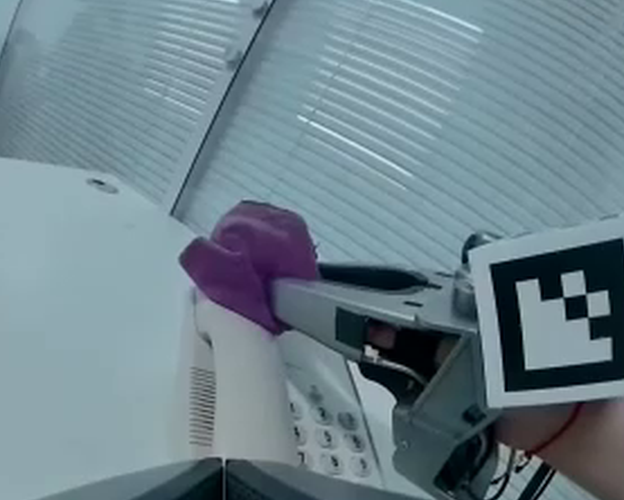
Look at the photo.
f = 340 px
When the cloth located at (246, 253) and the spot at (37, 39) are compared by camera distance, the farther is the spot at (37, 39).
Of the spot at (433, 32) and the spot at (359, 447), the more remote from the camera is the spot at (433, 32).
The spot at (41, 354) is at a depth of 20.1 centimeters.
